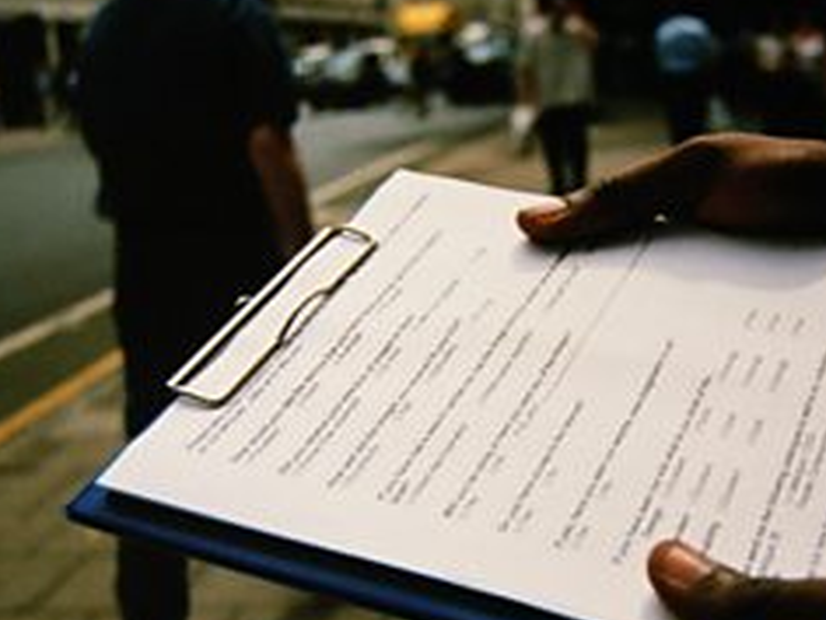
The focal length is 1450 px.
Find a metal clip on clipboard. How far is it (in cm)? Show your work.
Pixel: (271, 317)
Edges: (180, 394), (365, 232)
Apparent size = √((365 - 180)² + (394 - 232)²) = 246 px
Actual size ≈ 8.3 cm
Depth = focal length × actual size / apparent size = 1450 × 8.3 / 246 = 48.9 cm
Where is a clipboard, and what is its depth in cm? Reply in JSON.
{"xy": [456, 597], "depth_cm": 40.8}
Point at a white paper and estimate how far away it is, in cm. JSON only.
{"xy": [649, 411], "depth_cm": 45.8}
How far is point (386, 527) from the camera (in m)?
0.421
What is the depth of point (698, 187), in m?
0.557
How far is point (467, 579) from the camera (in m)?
0.407
